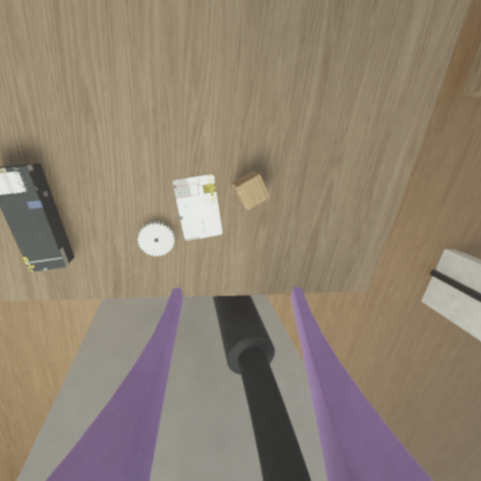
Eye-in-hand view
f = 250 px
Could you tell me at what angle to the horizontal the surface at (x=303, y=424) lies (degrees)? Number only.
90
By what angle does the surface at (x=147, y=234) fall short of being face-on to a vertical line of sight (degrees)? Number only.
1
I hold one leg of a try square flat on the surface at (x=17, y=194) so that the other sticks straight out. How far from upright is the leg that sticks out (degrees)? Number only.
0
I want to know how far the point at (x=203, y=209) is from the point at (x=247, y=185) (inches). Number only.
2.8
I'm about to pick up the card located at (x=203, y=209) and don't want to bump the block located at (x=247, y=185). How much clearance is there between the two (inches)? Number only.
0.9
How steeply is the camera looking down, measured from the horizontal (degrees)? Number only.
64
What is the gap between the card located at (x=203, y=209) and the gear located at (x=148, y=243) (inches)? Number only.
0.5
